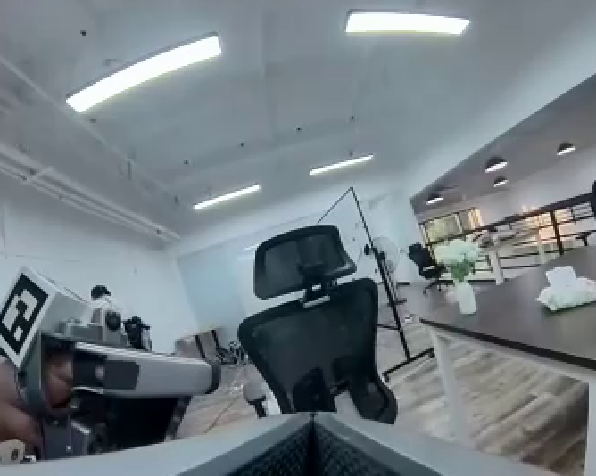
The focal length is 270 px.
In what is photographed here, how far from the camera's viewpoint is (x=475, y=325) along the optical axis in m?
0.75

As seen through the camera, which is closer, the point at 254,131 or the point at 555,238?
the point at 555,238

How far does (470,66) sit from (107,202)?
5257 millimetres

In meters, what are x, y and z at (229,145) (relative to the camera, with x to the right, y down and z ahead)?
(-1.231, -1.677, 4.792)

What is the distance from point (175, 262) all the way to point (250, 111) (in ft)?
11.00

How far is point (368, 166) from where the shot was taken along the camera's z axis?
5771mm

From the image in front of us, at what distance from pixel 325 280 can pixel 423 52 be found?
430.8 centimetres

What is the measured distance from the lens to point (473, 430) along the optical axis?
3.479 feet

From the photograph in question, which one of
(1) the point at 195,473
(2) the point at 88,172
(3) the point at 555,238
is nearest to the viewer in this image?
(1) the point at 195,473

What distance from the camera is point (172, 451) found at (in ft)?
0.20

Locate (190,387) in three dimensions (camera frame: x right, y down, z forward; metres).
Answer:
(-0.079, 0.104, 0.168)

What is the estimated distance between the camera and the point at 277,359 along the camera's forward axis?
851mm

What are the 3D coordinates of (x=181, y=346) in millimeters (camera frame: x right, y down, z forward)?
(-2134, 1891, 4400)

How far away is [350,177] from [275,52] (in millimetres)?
3148

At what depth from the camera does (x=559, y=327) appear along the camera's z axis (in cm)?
48.6

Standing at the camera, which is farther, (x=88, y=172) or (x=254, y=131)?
(x=254, y=131)

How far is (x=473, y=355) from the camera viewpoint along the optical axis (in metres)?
1.89

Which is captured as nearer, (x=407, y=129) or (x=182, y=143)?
(x=182, y=143)

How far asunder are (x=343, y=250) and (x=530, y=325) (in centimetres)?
63.5

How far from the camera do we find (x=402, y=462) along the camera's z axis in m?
0.06

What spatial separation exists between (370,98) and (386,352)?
4167 mm

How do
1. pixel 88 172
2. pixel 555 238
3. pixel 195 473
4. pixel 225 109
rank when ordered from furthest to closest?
pixel 225 109 > pixel 88 172 > pixel 555 238 > pixel 195 473

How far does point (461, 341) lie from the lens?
0.80m
